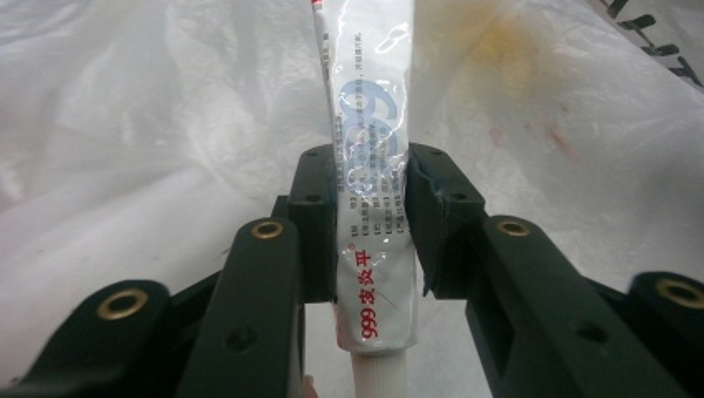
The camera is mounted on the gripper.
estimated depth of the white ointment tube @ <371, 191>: 9 centimetres
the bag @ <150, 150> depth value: 19 centimetres
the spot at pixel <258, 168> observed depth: 19 centimetres
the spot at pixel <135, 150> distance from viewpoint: 19 centimetres
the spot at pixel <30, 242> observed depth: 16 centimetres
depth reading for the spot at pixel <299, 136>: 20 centimetres
